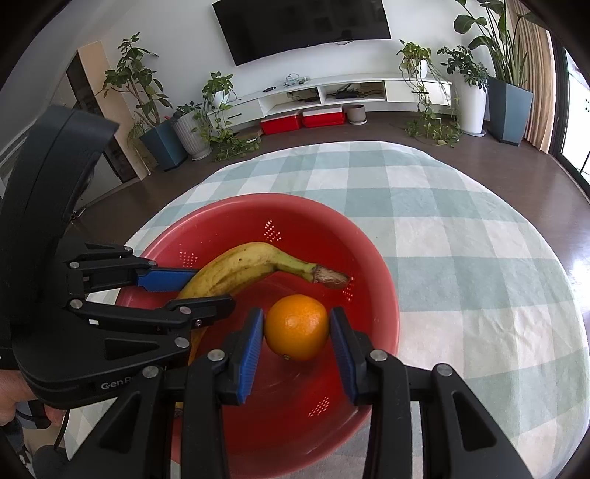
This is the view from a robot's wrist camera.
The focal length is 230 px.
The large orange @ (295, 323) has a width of 3.4 cm.
